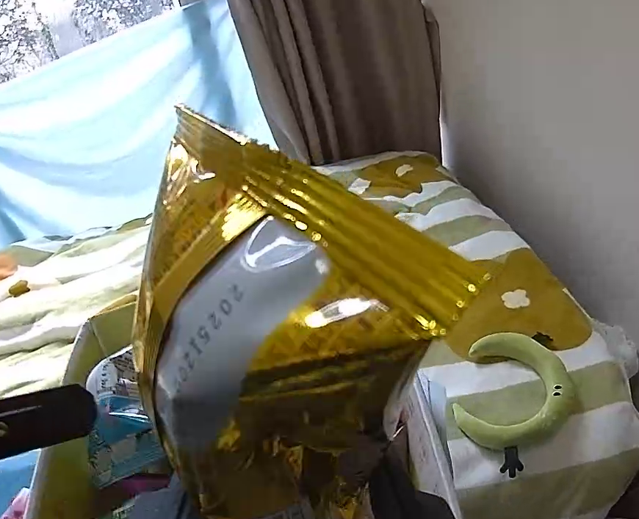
Based on this photo, what's the distance between the spot at pixel (543, 215) and the spot at pixel (229, 59), in metres? Leave out the unit.
Answer:
1.034
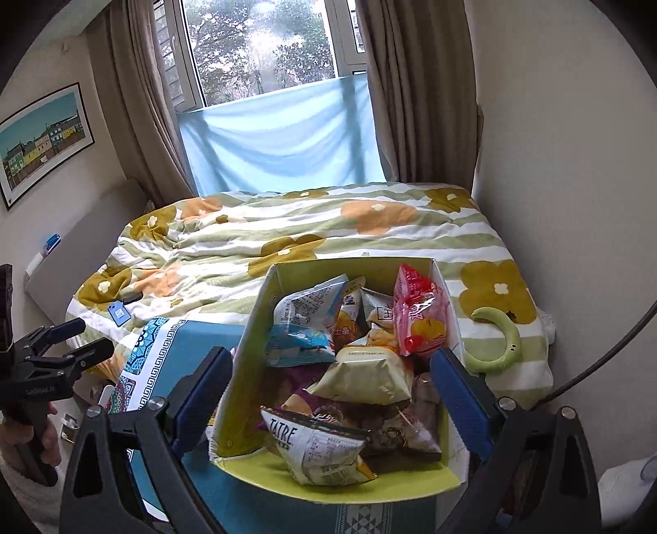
Based on this photo, what's the distance between the spot at pixel (466, 242) and the spot at pixel (433, 109), in metres? Leave out the unit.
Answer:
0.760
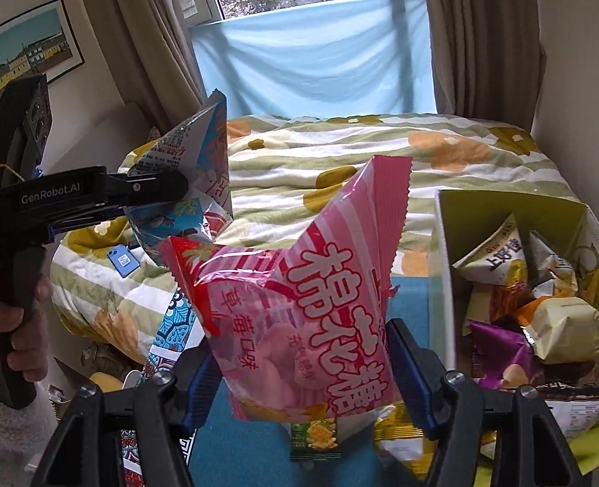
Based on this photo, what's the distance between the spot at pixel (252, 101) and the spot at pixel (383, 454), in metres? Leave out the unit.
Answer:
1.568
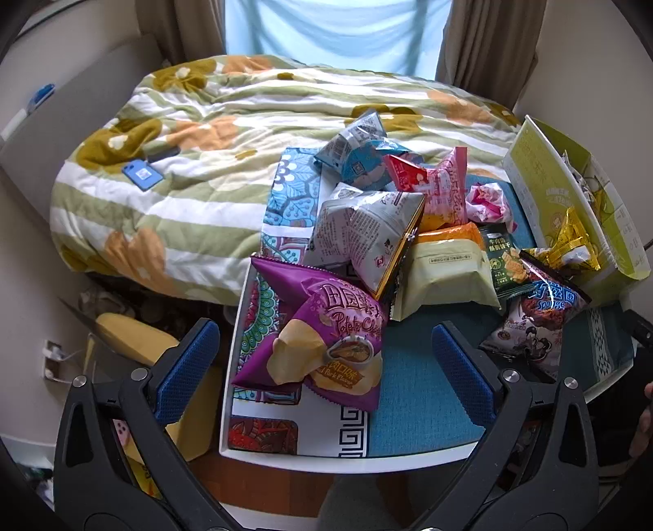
Based on this photo, what's the distance between the spot at pixel (214, 181) and the spot at pixel (287, 383), in metres? Leave out the unit.
Answer:
0.573
